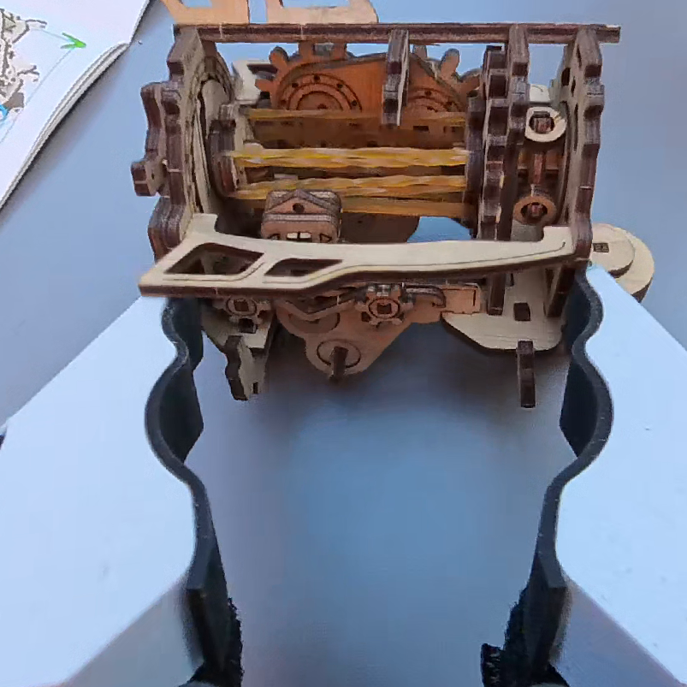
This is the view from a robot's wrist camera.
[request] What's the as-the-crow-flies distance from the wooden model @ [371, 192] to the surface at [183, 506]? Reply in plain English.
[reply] The segment joining the wooden model @ [371, 192] and the surface at [183, 506] has a length of 7.9 centimeters.
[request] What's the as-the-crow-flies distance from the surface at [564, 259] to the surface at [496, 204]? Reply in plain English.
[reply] The segment joining the surface at [564, 259] and the surface at [496, 204] has a length of 1.8 centimeters.
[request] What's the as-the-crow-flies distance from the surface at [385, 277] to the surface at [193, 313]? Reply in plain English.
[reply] The segment joining the surface at [385, 277] and the surface at [193, 313] has a length of 3.6 centimeters.
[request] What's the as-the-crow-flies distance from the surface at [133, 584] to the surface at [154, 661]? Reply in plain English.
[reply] The segment joining the surface at [133, 584] and the surface at [154, 661] has a length of 0.8 centimeters.
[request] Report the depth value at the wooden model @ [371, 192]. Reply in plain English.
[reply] The range from the camera to the wooden model @ [371, 192] is 13.8 centimeters.
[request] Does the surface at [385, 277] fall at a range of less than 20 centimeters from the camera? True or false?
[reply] true
